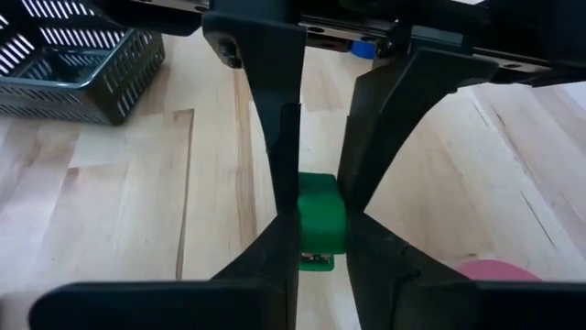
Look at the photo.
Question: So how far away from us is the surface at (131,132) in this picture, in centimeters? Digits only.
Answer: 22.5

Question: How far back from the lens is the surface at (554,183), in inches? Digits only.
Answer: 7.3

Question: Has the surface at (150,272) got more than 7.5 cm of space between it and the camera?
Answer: Yes.

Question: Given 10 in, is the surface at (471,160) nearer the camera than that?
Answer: Yes.

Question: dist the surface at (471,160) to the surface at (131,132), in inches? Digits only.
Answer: 9.7

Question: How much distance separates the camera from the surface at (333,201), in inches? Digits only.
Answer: 4.2

